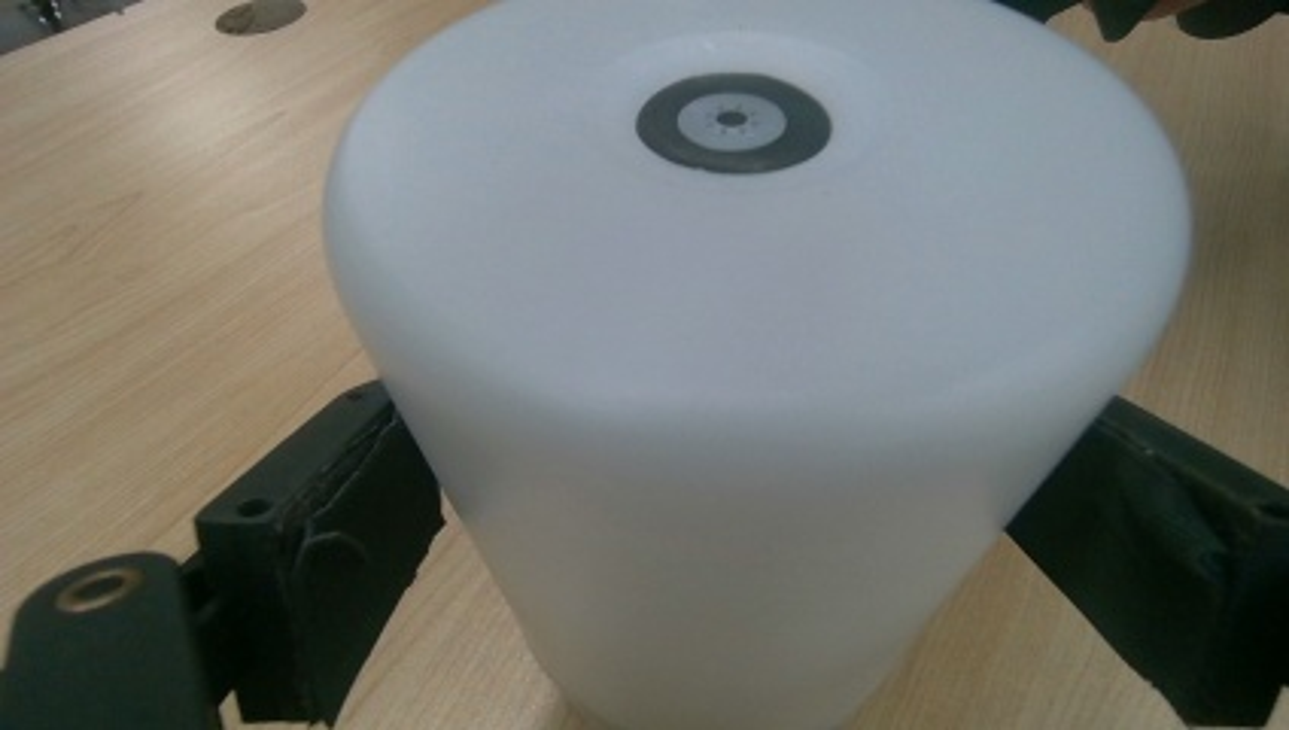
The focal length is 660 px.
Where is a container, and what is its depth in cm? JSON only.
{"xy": [731, 378], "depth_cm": 4.4}
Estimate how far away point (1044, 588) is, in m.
0.15
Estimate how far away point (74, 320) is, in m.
0.22
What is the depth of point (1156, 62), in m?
0.31
